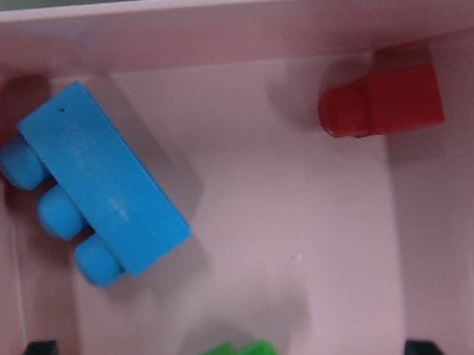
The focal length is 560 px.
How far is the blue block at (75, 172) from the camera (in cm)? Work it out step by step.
Real span: about 9.3 cm
Edge pixels: (32, 114), (147, 268)
Apparent span = sqrt((147 - 32)^2 + (268 - 114)^2) = 192 px
Depth = focal length * real span / apparent span = 560 * 9.3 / 192 = 27.1 cm
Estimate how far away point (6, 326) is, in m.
0.280
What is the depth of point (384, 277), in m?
0.318
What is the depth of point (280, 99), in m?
0.314
